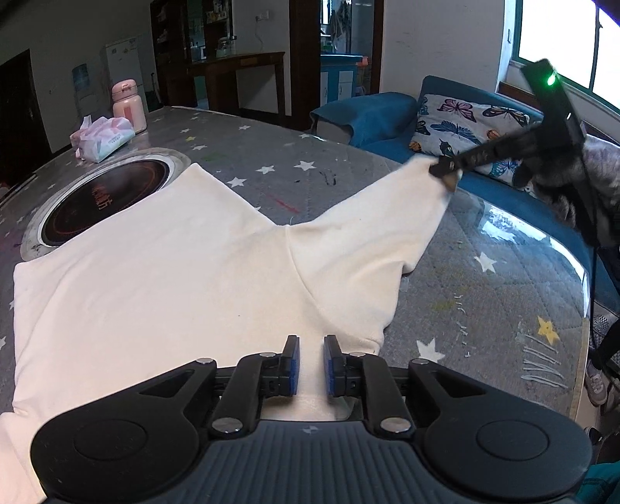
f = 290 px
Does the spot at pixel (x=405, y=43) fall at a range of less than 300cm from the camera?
Yes
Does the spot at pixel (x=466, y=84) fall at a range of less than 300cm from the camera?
Yes
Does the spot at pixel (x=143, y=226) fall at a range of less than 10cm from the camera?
No
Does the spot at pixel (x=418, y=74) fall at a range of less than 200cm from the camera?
Yes
